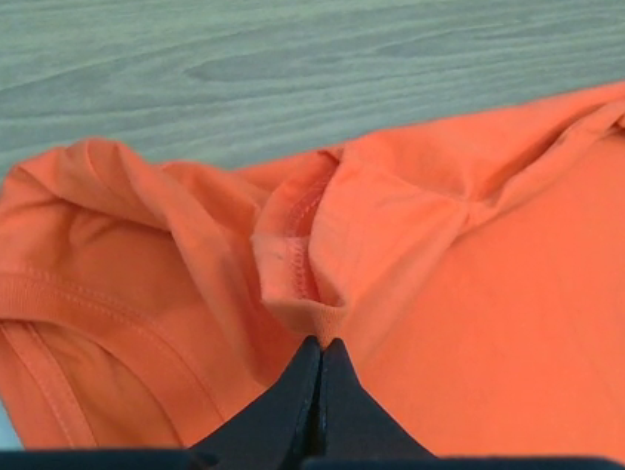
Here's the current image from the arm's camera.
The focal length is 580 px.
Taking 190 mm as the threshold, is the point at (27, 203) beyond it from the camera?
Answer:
Yes.
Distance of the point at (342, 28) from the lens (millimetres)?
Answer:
357
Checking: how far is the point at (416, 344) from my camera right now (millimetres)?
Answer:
308
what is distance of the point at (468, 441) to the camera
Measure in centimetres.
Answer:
30.0
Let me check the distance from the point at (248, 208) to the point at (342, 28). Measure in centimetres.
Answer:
14.7
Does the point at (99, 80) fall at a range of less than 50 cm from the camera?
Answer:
Yes.
